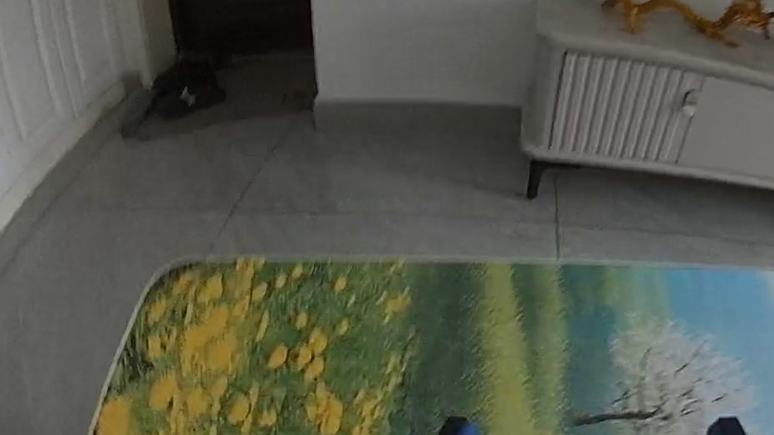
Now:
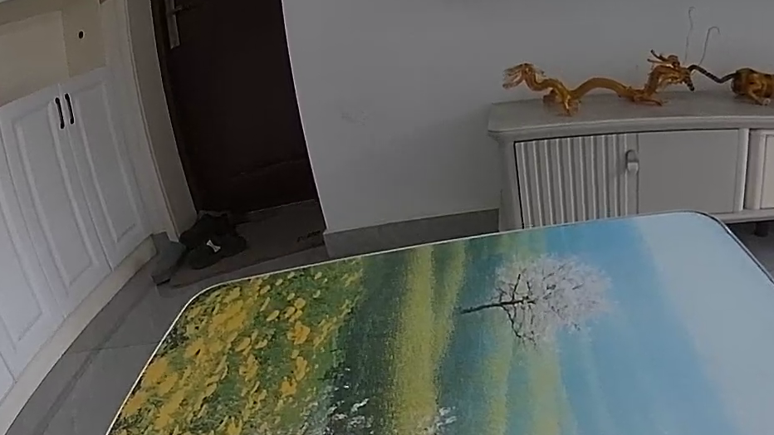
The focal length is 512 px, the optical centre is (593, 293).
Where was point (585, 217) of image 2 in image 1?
[621, 148]
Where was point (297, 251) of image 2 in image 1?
[281, 114]
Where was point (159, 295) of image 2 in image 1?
[124, 147]
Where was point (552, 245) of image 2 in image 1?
[679, 304]
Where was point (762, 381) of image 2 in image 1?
out of view
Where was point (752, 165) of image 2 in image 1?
out of view
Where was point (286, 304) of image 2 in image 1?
[299, 336]
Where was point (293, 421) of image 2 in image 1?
out of view
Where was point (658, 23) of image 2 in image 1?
out of view
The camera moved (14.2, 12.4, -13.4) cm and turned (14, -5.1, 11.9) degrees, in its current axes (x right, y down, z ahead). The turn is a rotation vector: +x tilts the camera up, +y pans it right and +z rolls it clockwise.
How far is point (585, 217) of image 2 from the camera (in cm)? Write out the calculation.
Match in image 1: (621, 148)
Lens distortion: small
With the camera's turn undone = (621, 148) rotated by (-14, 5.1, -11.9) degrees = (648, 268)
Disparity in x = 648 − 585 = 63 px
Pixels from centre = 648 − 593 = 55 px
Depth = (focal length × move right − pixels from centre × move ahead) ÷ disparity = (512 × 14.2 − 55 × (-13.4)) ÷ 63 = (7270.4 − (-737)) ÷ 63 = 8007.4 ÷ 63 = 127.1 cm
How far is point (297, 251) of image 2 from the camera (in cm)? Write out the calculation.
Match in image 1: (281, 114)
Lens distortion: too large to triangulate
Estimated depth ≈ 157.5 cm
